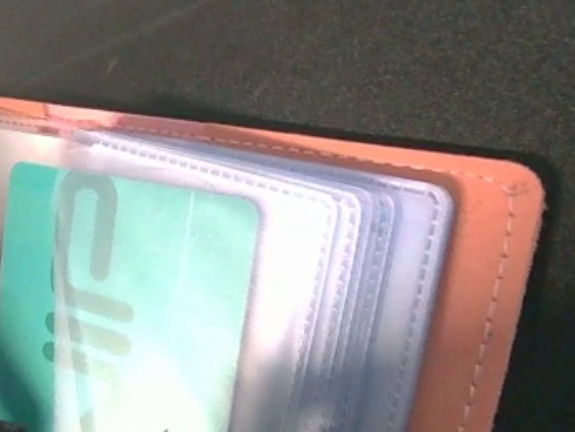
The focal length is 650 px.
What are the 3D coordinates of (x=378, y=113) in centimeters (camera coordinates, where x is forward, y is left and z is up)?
(10.3, -1.4, 1.6)

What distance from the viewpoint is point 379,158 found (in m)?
0.100

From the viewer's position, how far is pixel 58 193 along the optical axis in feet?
0.381

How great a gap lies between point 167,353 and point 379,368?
35 mm

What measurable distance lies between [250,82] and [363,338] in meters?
0.050

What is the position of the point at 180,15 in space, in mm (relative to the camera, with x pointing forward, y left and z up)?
(125, 21, 38)

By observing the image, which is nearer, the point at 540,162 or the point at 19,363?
the point at 540,162

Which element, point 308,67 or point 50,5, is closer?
point 308,67

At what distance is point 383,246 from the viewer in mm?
92

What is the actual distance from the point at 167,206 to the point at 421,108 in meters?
0.042

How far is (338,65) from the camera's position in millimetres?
107

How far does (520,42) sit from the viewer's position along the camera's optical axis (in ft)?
0.301

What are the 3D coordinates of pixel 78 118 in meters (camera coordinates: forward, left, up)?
(0.136, 0.044, 0.021)

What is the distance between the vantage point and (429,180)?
0.094m

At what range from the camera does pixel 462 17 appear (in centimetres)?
9.6

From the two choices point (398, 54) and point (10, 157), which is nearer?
point (398, 54)

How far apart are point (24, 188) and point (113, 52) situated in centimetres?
3.5

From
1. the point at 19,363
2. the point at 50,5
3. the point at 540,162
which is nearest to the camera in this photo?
the point at 540,162

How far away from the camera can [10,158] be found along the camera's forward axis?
0.138m

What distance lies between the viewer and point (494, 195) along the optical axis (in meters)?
0.090

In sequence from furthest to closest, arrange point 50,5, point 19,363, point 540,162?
point 50,5 → point 19,363 → point 540,162

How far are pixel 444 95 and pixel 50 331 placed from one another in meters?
0.080
